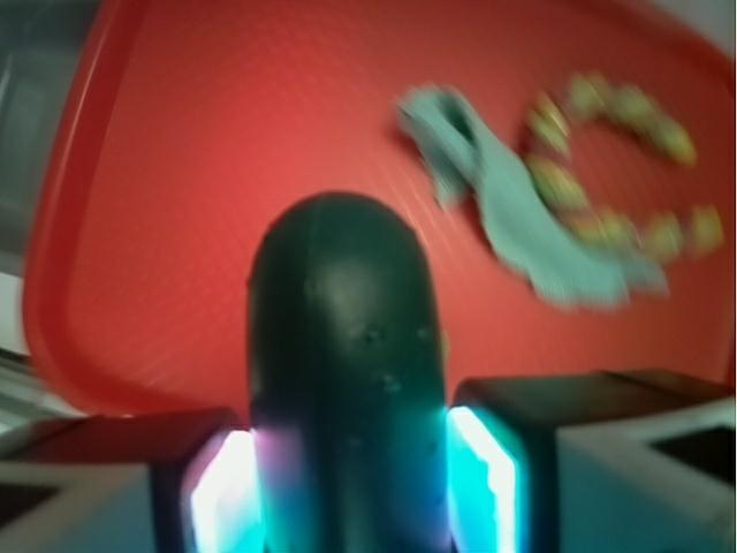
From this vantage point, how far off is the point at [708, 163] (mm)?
185 millimetres.
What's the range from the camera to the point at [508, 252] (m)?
0.181 metres.
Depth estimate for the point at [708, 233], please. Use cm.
18.0 centimetres.
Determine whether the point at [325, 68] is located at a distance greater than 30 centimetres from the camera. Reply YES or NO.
NO.
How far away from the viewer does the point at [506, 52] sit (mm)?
186 millimetres.
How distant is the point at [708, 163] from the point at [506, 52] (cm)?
12.7 centimetres.
